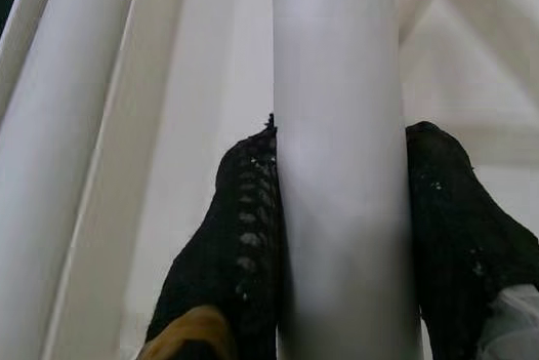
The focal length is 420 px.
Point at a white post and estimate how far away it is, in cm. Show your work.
Position in the image: (342, 155)
Edges: (279, 135), (402, 128)
Span in pixels = sqrt((402 - 279)^2 + (135 - 128)^2) = 123 px
Real span ≈ 2.3 cm
Distance = focal length * real span / span in pixels = 420 * 2.3 / 123 = 7.9 cm
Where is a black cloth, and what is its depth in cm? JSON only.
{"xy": [474, 252], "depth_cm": 5.8}
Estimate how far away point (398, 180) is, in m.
0.074
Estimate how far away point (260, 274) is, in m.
0.060
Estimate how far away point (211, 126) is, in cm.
15.5
